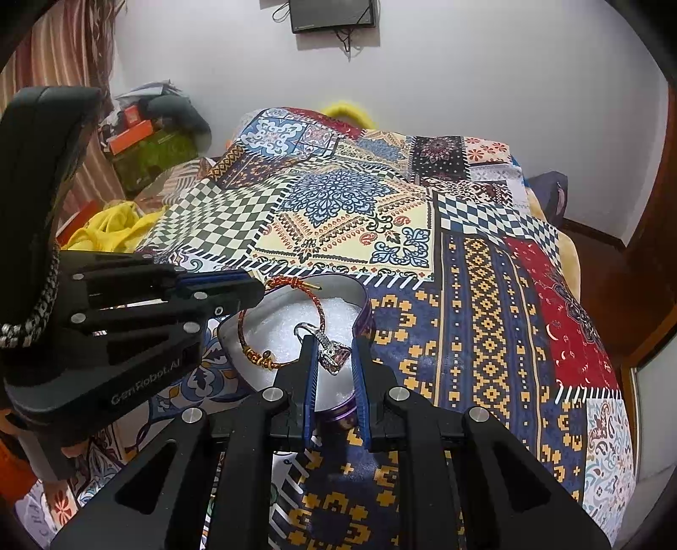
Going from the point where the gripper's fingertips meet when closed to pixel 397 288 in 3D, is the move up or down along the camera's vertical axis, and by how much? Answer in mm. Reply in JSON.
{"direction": "up", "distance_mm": 30}

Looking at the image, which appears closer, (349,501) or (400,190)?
(349,501)

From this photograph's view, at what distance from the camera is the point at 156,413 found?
0.421ft

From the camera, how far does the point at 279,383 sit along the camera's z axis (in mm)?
86

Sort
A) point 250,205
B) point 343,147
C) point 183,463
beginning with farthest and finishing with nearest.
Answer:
point 343,147
point 250,205
point 183,463

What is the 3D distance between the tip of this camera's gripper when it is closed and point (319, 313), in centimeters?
4.0

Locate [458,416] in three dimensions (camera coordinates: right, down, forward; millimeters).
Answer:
(40, 43, 66)

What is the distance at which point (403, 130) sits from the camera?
1137mm

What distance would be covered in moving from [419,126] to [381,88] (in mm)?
274

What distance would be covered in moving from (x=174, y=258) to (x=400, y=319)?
22.7 centimetres

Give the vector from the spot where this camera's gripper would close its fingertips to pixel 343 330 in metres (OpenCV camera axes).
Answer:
(0.007, -0.006, 0.028)

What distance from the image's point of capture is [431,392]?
0.449ft

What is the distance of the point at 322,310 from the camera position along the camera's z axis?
166 mm

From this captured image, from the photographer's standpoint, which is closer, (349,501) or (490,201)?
(349,501)

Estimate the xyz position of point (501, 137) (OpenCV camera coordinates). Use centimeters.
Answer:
(86.8, -72.2, 96.5)

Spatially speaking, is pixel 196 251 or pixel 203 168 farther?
pixel 203 168

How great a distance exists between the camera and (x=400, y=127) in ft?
3.71

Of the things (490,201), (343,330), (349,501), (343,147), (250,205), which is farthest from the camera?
(343,147)

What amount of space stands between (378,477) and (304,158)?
0.53 m

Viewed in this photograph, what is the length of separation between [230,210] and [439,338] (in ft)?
0.92

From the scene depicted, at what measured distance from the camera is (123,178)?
1.23 m

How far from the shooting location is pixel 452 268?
0.20 meters

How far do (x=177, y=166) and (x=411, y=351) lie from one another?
1211 mm

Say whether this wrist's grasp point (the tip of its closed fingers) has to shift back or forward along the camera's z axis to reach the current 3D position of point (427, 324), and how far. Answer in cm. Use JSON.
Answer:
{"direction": "forward", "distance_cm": 4.3}

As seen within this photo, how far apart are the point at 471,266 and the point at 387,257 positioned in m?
0.08

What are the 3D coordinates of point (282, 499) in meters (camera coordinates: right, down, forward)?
(-0.025, 0.116, 0.100)

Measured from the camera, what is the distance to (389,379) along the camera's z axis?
0.09 meters
